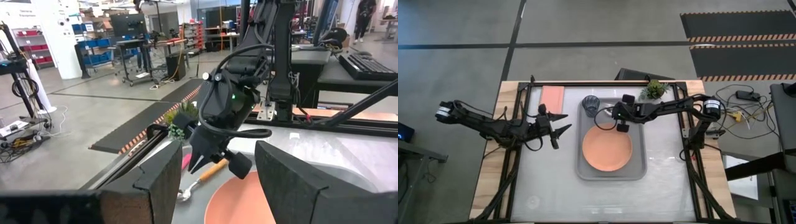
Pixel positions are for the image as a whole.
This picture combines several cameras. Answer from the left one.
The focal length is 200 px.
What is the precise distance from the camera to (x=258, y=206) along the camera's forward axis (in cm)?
43.0

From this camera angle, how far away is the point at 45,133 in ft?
10.151

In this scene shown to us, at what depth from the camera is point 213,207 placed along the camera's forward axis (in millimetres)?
394

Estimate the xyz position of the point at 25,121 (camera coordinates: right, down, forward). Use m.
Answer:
(-2.709, 0.110, 3.083)

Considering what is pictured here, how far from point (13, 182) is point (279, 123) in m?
2.737

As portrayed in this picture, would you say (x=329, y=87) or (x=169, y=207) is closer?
(x=169, y=207)

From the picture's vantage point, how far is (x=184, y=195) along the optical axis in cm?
46.6

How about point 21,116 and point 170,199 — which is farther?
point 21,116

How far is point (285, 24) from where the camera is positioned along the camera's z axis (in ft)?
1.715

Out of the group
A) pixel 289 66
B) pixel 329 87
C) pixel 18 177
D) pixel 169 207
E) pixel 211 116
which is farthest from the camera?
pixel 18 177

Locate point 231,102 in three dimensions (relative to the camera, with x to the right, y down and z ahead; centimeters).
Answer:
(5.0, -1.8, 33.6)

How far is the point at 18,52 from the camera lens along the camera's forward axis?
7.687 feet

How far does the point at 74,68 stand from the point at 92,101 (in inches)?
81.55

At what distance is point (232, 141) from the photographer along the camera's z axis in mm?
704

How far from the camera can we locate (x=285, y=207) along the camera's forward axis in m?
0.075

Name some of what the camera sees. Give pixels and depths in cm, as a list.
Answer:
- salmon-orange plate [239, 200]: 44.2 cm

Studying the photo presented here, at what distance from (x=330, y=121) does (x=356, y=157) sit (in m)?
0.208

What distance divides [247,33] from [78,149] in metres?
2.900
